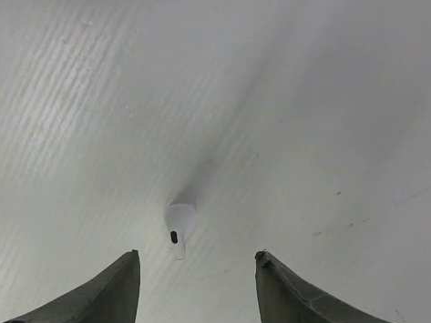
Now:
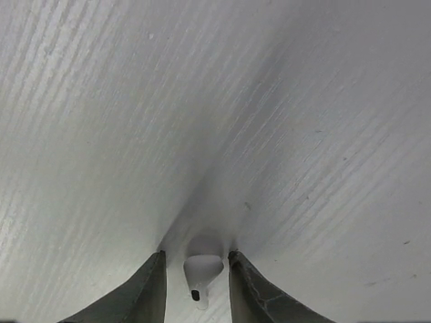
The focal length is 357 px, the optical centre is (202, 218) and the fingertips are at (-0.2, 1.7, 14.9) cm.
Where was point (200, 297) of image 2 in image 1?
[178, 240]
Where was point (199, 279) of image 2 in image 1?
[176, 224]
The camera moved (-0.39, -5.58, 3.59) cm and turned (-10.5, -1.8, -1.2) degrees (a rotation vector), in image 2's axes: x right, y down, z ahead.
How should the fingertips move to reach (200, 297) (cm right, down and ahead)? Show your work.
Same point in image 1: (178, 240)
Lens distortion: small
Corrected for the turn = (178, 240) rotated by (10.5, 1.8, 1.2) degrees = (189, 174)
Disparity in y = 174 - 297 = -123 px
Pixels from centre = 174 - 218 = -44 px
Depth = (focal length × move down - pixels from centre × move ahead) / disparity = (357 × (-5.58) - (-44) × 3.59) / (-123) = (-1992.06 - (-157.96)) / (-123) = -1834.1 / (-123) = 14.9 cm
Right of the camera = (x - centre x) × depth / focal length = (200 - 202) × 14.9 / 357 = -0.1 cm
Down from the camera = (y - centre y) × depth / focal length = (297 - 218) × 14.9 / 357 = 3.3 cm
From the fingertips = (right, down, depth) - fingertips = (-0.1, 3.3, 14.9) - (-0.2, 1.7, 14.9) = (0.1, 1.6, 0.0) cm
Would the fingertips close on that exact spot? yes
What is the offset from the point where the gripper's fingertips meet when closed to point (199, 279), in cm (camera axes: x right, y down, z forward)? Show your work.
Same point in image 1: (176, 224)
Lens distortion: small
Corrected for the turn = (176, 224) rotated by (10.5, 1.8, 1.2) degrees = (188, 158)
Disparity in y = 158 - 279 = -121 px
Pixels from centre = 158 - 218 = -60 px
Depth = (focal length × move down - pixels from centre × move ahead) / disparity = (357 × (-5.58) - (-60) × 3.59) / (-121) = (-1992.06 - (-215.4)) / (-121) = -1776.66 / (-121) = 14.7 cm
Right of the camera = (x - centre x) × depth / focal length = (199 - 202) × 14.7 / 357 = -0.1 cm
Down from the camera = (y - centre y) × depth / focal length = (279 - 218) × 14.7 / 357 = 2.5 cm
From the fingertips = (right, down, depth) - fingertips = (-0.1, 2.5, 14.7) - (-0.2, 1.7, 14.9) = (0.1, 0.8, -0.2) cm
Would the fingertips close on that exact spot? yes
